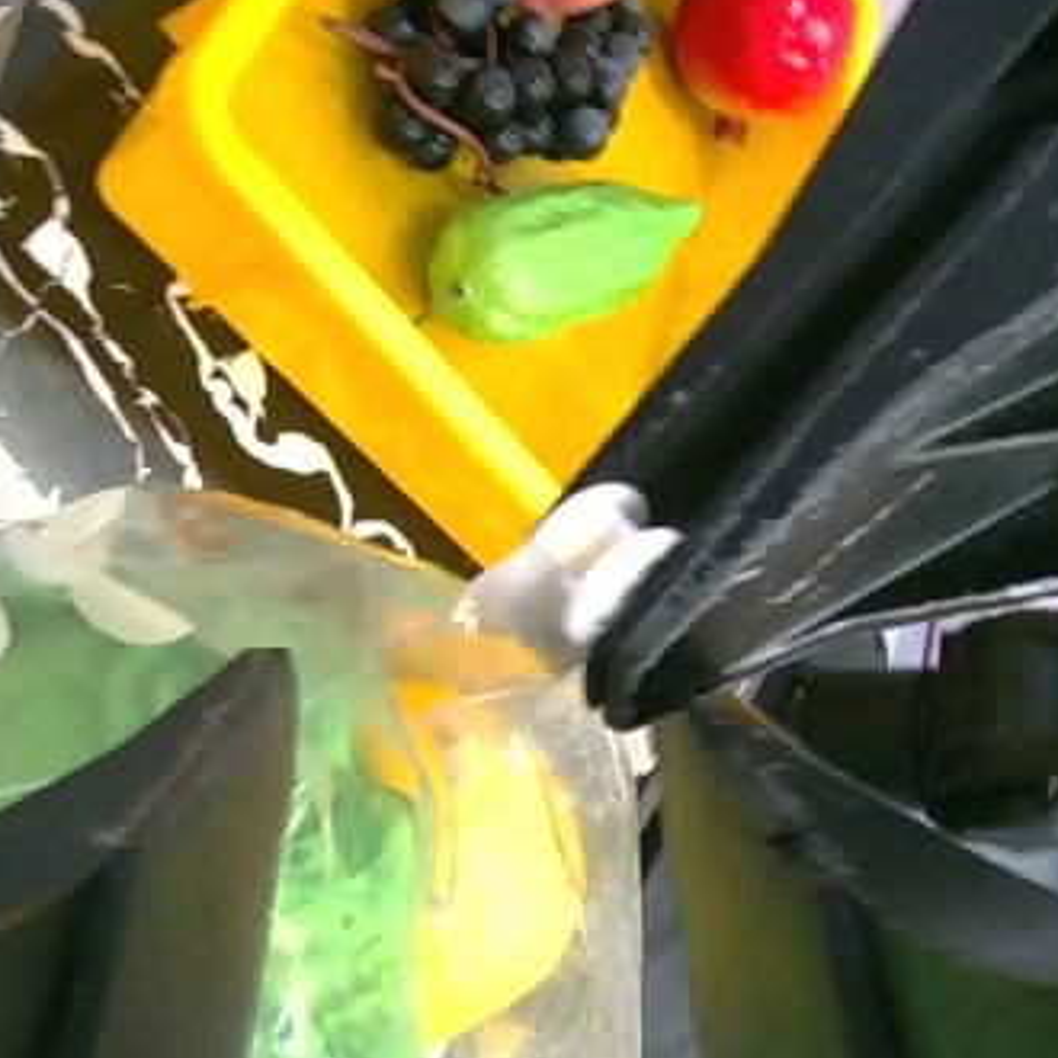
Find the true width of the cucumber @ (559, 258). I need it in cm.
about 4.4 cm
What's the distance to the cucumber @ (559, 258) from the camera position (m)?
about 0.392 m
